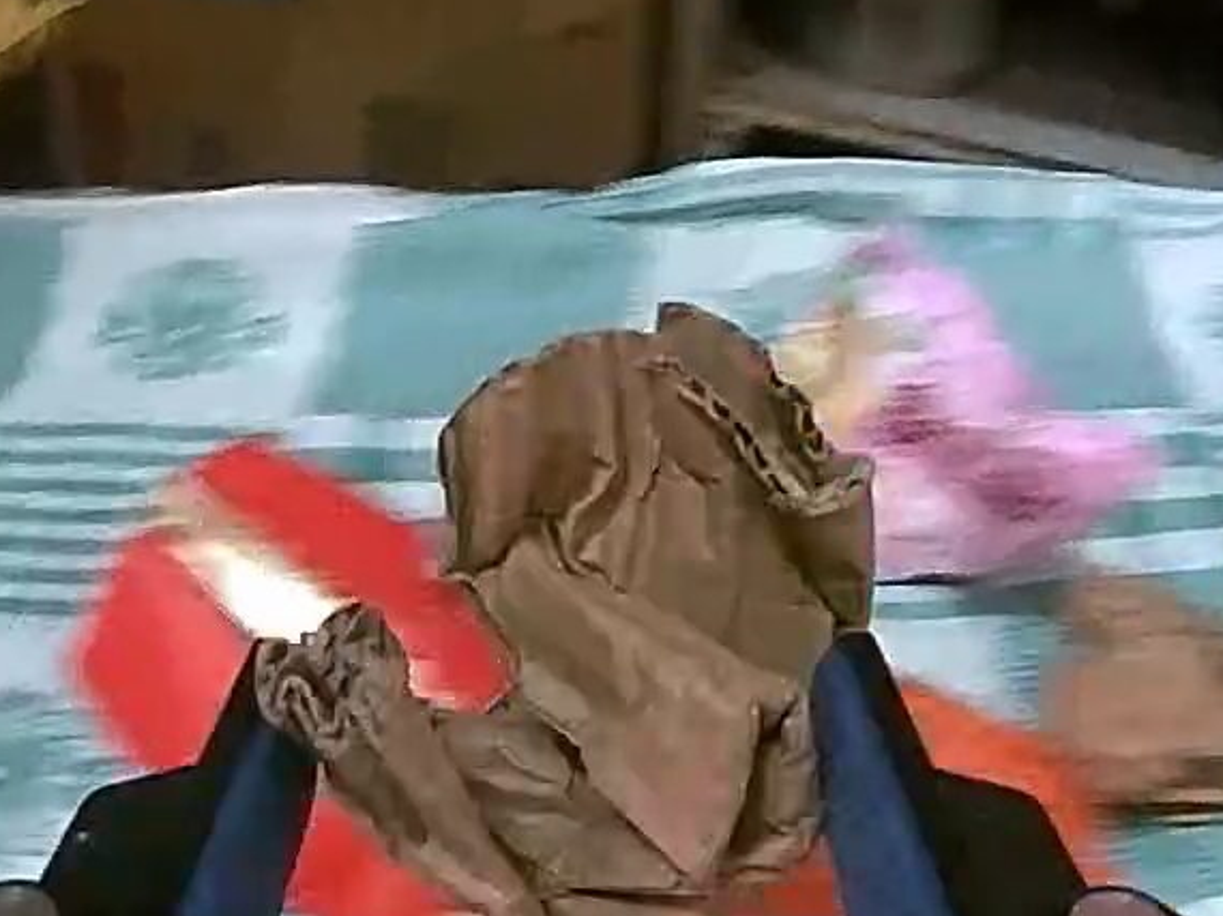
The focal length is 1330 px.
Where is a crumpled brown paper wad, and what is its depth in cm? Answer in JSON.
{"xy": [636, 640], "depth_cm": 11.7}
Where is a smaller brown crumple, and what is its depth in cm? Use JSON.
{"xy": [1159, 696], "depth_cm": 20.7}
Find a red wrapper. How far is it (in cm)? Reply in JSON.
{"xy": [185, 640], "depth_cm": 21.4}
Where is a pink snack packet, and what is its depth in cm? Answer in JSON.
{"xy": [970, 419], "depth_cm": 25.9}
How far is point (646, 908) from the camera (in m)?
0.12
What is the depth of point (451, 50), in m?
0.68
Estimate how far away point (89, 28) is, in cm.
73.4
